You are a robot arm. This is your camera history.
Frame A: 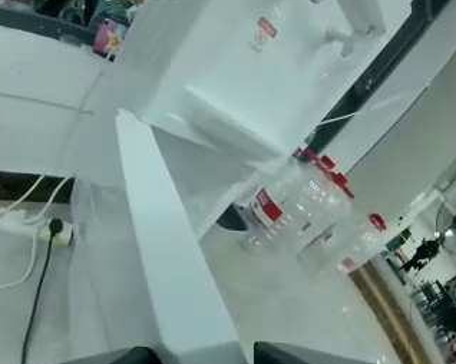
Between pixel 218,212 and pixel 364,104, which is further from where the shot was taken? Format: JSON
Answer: {"answer": "pixel 364,104"}
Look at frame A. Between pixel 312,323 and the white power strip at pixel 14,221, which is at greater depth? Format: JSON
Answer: {"answer": "pixel 312,323"}
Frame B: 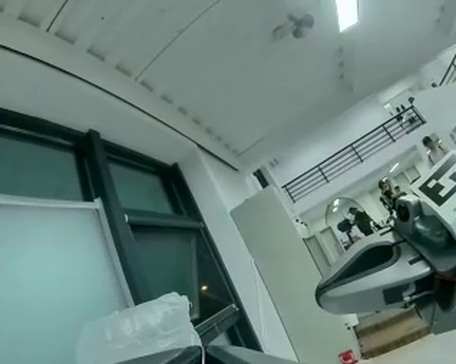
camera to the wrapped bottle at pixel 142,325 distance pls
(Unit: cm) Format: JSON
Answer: {"answer_cm": 32.6}
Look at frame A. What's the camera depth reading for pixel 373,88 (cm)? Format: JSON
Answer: {"answer_cm": 141.0}
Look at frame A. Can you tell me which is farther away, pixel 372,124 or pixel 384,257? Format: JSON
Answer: {"answer": "pixel 384,257"}
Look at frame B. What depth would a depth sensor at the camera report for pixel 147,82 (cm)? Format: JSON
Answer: {"answer_cm": 161.0}
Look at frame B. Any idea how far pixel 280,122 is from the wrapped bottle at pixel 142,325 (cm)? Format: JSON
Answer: {"answer_cm": 293.6}
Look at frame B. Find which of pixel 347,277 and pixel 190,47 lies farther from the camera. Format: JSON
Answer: {"answer": "pixel 190,47"}
